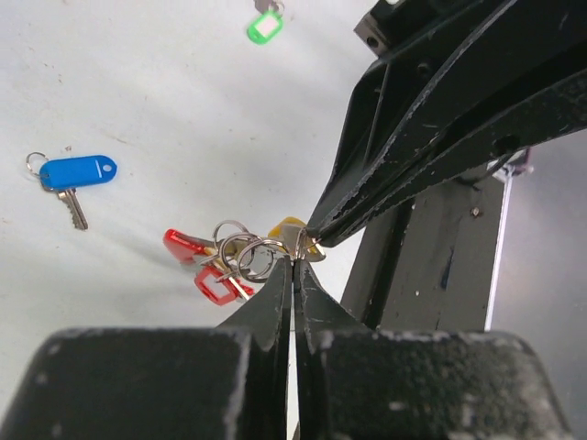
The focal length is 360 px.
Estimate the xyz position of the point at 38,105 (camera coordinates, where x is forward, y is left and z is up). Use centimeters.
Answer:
(26.3, 19.1, 8.7)

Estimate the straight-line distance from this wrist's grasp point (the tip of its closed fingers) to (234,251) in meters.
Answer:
0.03

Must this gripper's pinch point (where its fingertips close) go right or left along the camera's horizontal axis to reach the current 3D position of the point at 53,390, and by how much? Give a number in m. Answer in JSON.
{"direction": "left", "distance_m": 0.020}

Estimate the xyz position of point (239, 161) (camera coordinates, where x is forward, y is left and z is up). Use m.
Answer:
(0.315, 0.050, 0.053)

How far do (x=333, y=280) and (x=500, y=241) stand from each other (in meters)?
0.23

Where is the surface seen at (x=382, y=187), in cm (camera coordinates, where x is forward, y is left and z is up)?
(13.8, -3.3, 1.3)

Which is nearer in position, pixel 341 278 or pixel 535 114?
pixel 535 114

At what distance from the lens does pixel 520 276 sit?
41.2 cm

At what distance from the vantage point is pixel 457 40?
0.12 metres

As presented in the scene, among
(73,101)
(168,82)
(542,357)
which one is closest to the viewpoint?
(73,101)

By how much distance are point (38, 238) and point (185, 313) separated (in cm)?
11.0

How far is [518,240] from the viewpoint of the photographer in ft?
1.40

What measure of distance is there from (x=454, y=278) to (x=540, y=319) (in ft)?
0.43

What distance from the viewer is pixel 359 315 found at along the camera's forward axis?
32.7cm

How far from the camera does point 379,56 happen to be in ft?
0.54

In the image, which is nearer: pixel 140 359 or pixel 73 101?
pixel 140 359

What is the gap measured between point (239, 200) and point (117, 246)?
0.329ft

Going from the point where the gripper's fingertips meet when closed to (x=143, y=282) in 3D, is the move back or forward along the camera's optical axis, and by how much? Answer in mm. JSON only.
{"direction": "forward", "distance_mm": 108}

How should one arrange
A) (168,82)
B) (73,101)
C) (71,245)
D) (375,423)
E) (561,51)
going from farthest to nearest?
1. (168,82)
2. (73,101)
3. (71,245)
4. (561,51)
5. (375,423)

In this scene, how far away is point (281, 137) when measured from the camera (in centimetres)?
33.9

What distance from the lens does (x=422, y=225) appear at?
37.4 centimetres

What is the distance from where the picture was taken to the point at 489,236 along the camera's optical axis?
406 mm

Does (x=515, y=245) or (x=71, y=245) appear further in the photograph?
(x=515, y=245)

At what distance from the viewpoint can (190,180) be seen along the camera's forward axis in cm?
29.3

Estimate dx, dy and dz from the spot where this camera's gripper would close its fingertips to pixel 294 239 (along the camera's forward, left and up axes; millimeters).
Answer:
(8, -1, 10)

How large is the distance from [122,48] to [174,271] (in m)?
0.20

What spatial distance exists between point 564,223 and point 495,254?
154mm
